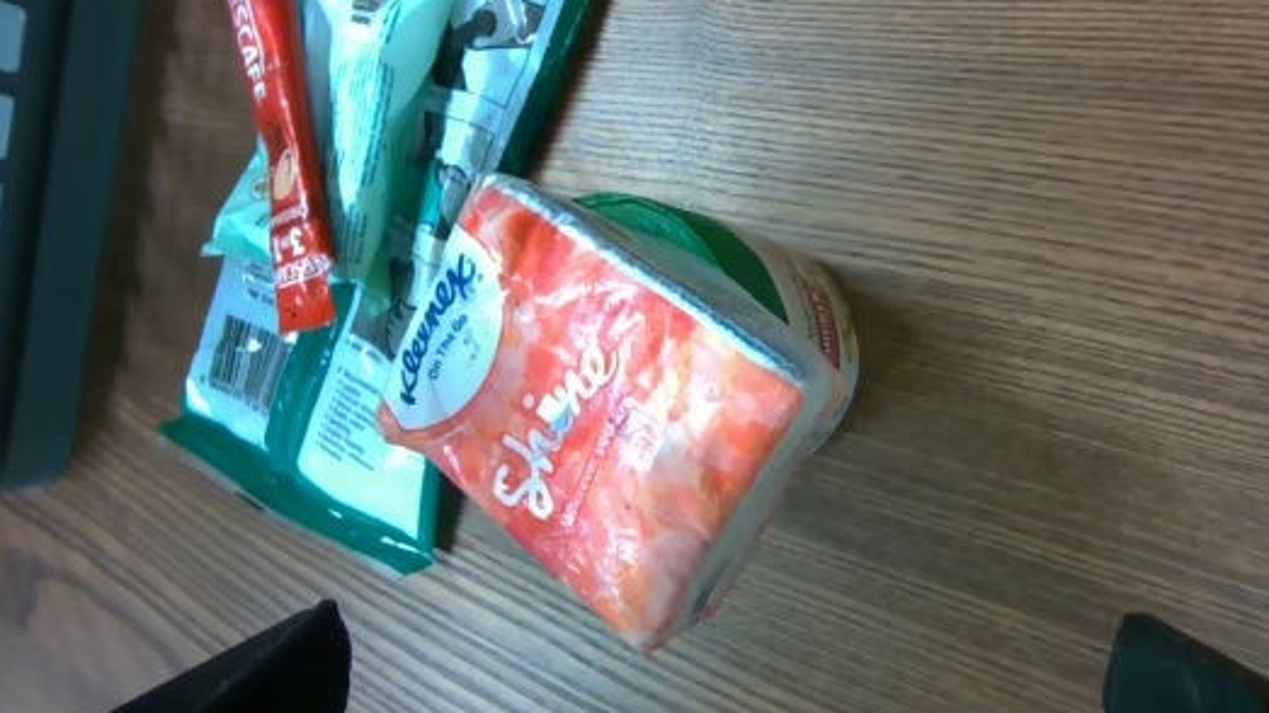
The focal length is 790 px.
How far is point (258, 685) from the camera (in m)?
0.077
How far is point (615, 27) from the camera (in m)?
0.253
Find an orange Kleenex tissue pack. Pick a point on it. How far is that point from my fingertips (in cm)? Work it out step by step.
Where the fingertips would meet: at (725, 651), depth ≈ 9.5 cm
Orange Kleenex tissue pack: at (624, 374), depth ≈ 12.4 cm
Ahead = object depth − fingertip depth = 12.4 − 9.5 = 2.9 cm
Right of the fingertips ≈ -1.6 cm
Down from the fingertips ≈ -3.3 cm
Total distance = √(ahead² + right² + down²) = √(2.9² + (-1.6)² + (-3.3)²) = 4.7 cm
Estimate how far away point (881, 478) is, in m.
0.219
